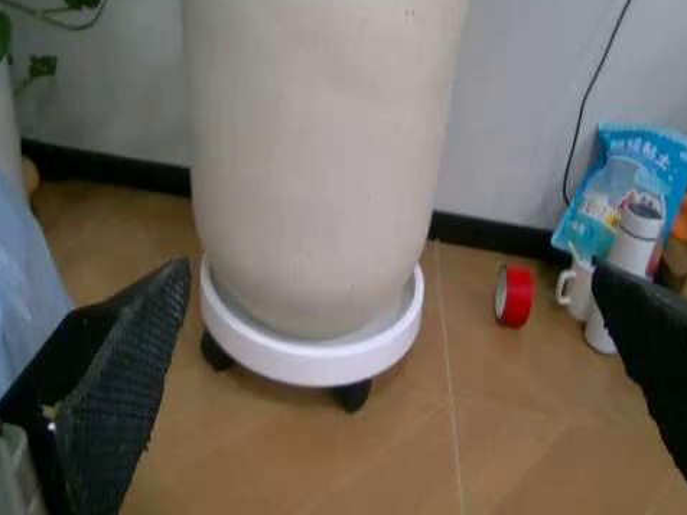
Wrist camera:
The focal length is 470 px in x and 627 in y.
Which is farther out, the spot at (295, 52) or the spot at (147, 299)? Answer in a sentence. -> Of the two, the spot at (295, 52) and the spot at (147, 299), the farther is the spot at (295, 52).
Please report the distance between the lens and the spot at (326, 225). Measure in meters. Answer in a sentence. -> The distance between the lens and the spot at (326, 225) is 0.592 m.
Does the spot at (279, 224) fall at a range of less than 0.41 m from the camera? -> no
Now find how far the spot at (295, 52) is from the spot at (452, 329). Measure in meters. Answer in a sentence. -> From the spot at (452, 329) to the spot at (295, 52) it is 0.555 m.
